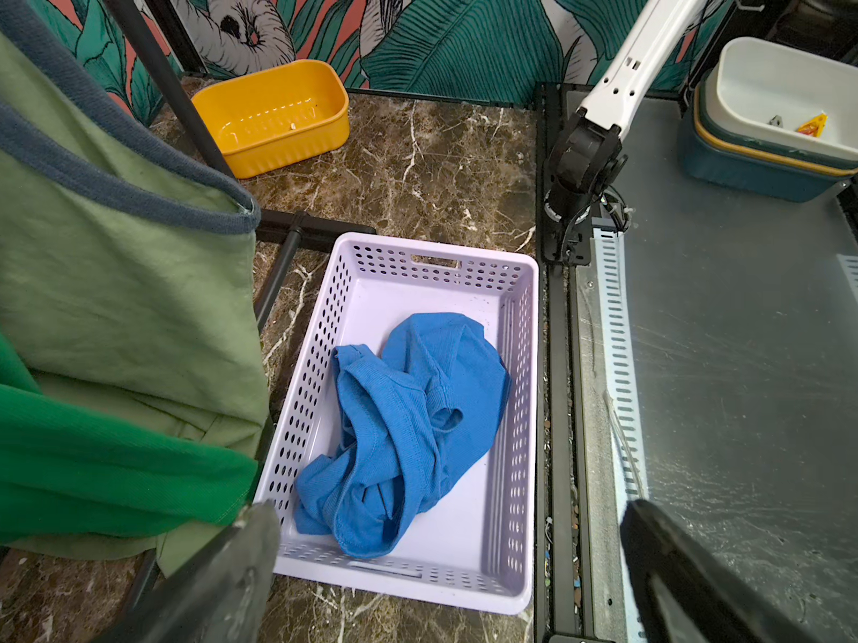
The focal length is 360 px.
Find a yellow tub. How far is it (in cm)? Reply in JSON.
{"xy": [274, 114], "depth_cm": 66.8}
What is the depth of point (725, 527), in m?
0.399
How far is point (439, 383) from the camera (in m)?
0.405
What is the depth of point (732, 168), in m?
0.580
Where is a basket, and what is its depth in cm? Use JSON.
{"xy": [460, 561], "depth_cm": 38.0}
